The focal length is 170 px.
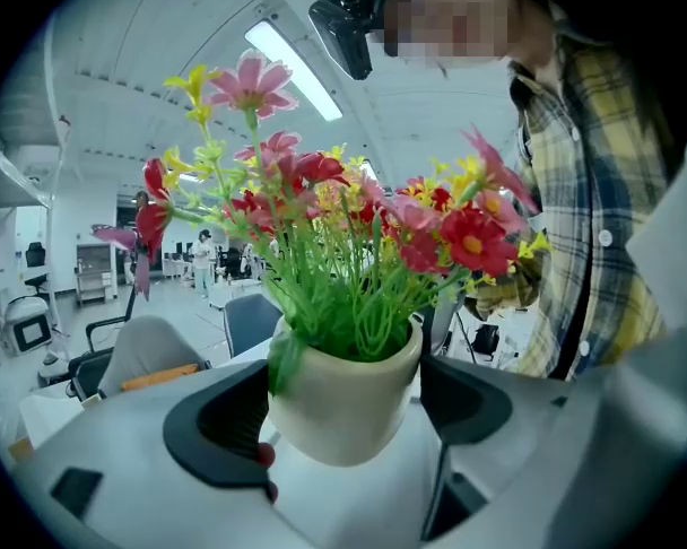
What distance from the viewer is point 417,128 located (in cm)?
183.0

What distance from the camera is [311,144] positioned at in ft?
7.601

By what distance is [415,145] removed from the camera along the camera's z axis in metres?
2.219

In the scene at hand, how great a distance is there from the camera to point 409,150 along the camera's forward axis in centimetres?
239.4

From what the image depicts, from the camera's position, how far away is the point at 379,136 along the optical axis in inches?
83.13

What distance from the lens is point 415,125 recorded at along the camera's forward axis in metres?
1.795
